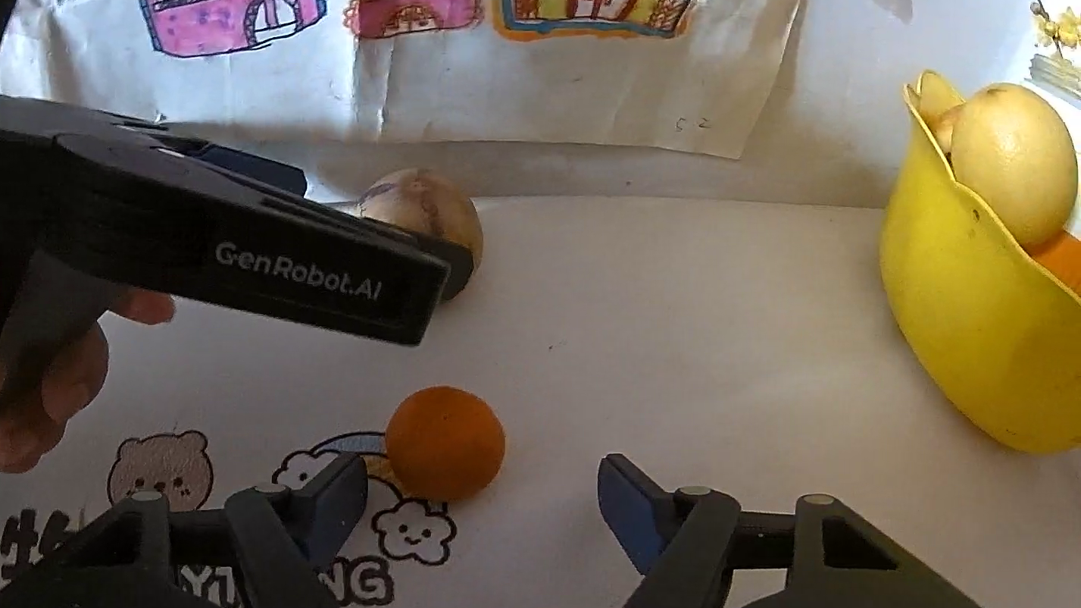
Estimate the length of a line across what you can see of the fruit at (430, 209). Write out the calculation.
True span ≈ 4.3 cm
Edge pixels: (373, 184), (482, 232)
Apparent span = √((482 − 373)² + (232 − 184)²) = 119 px
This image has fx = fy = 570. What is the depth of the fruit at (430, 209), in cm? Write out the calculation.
Distance from the camera = focal length × true span ÷ apparent span = 570 × 4.3 ÷ 119 = 20.6 cm
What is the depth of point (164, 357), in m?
0.185
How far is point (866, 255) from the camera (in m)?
0.259
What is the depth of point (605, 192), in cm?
26.4
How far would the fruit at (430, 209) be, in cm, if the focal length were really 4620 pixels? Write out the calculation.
Distance from the camera = focal length × true span ÷ apparent span = 4620 × 4.3 ÷ 119 = 166.9 cm
